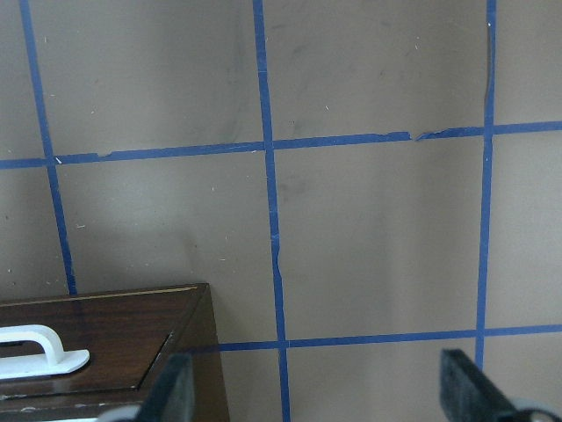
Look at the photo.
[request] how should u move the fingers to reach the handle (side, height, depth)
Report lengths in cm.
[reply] 19.1 cm to the left, 7.6 cm down, 15.1 cm forward.
